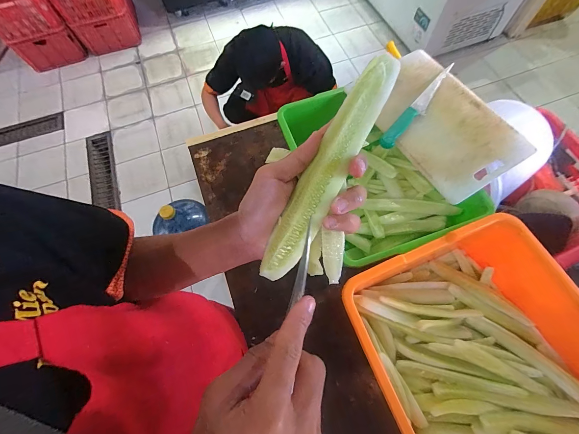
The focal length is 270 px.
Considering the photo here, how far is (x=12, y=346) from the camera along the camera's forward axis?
16.3 cm

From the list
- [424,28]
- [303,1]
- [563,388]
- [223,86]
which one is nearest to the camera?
[563,388]

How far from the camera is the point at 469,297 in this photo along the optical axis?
0.516 meters

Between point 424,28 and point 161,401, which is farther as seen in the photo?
point 424,28

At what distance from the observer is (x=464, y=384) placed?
1.508ft

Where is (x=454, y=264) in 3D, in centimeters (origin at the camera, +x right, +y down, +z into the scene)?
(35.0, 10.1, 57.7)

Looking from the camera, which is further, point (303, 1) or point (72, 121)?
point (303, 1)

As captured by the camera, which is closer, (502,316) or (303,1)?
(502,316)

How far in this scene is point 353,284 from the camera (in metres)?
0.441

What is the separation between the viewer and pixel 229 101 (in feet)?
4.719

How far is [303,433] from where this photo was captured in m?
0.160

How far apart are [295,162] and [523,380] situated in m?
0.528

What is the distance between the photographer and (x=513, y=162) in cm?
52.9

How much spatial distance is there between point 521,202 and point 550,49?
1.965 metres

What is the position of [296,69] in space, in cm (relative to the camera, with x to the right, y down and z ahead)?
(3.5, -73.2, 135.6)

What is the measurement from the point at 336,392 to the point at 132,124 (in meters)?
2.058

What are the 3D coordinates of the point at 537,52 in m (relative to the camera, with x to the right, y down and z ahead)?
(1.695, -1.123, 1.864)

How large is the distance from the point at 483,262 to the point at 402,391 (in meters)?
0.295

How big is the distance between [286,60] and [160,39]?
5.362 ft

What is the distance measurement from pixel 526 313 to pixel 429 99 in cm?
46.1

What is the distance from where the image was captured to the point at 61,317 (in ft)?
0.640

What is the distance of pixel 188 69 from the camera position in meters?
2.051

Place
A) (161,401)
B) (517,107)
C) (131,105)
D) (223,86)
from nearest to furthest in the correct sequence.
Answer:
(161,401) → (517,107) → (223,86) → (131,105)
